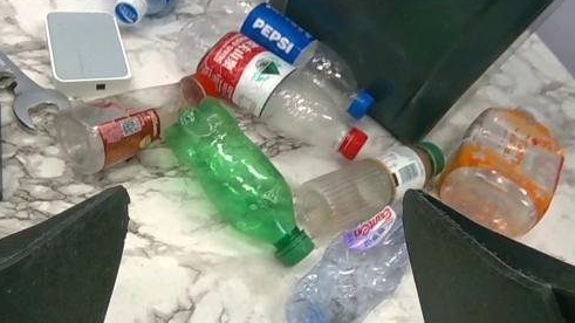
Operator: What's the left-right separation from the fingertips to the green bottle located at x=239, y=179?
(1) 3.1 cm to the left (2) 3.1 cm to the right
Robot: 1
Operator: Say whether the arm needs to shift left or right to align with the orange juice bottle located at x=499, y=181.
(1) left (2) right
Robot: 2
Operator: Forward distance along the tool axis, fingertips to the green bottle located at x=239, y=179?
(1) 13.6 cm (2) 42.2 cm (3) 23.9 cm (4) 74.5 cm
Robot: 1
Operator: If I'm looking through this camera, how far away is the orange juice bottle located at x=499, y=181?
(1) 45.2 cm (2) 21.5 cm (3) 94.8 cm
Robot: 1
Operator: How far ahead of your fingertips is the blue label located at x=267, y=27, counting only the way the gripper faces?
(1) 24.2 cm (2) 34.7 cm
Robot: 2
